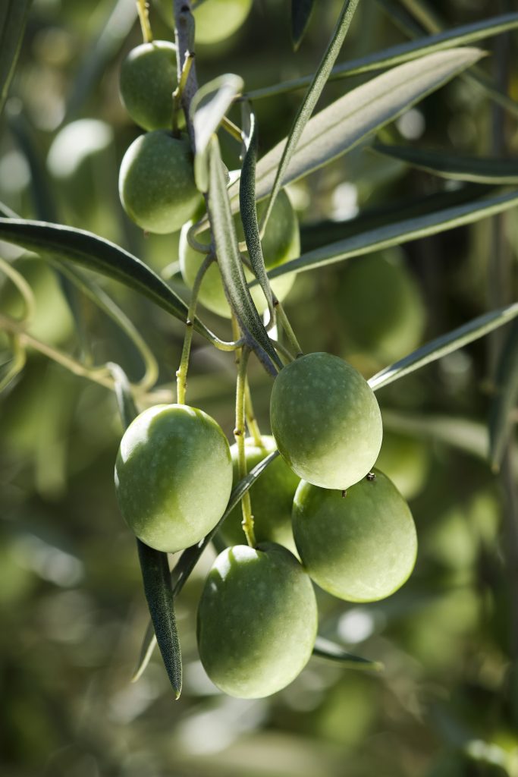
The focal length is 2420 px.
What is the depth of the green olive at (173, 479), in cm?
39.2
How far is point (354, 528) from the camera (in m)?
0.402
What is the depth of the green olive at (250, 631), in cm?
40.2
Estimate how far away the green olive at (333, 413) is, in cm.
38.5
